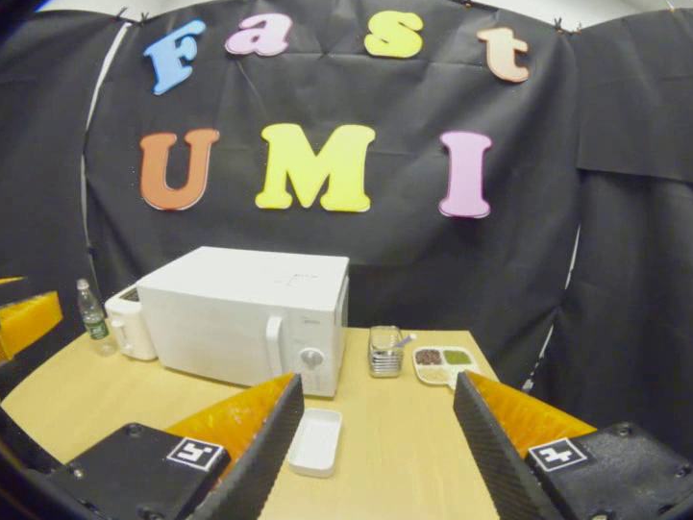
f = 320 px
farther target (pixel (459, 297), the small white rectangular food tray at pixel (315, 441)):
pixel (459, 297)
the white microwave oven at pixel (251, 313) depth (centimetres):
52.3
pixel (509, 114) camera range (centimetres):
79.4
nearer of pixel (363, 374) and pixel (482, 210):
pixel (363, 374)
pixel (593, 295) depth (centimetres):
76.9
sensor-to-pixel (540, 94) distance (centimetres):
76.2
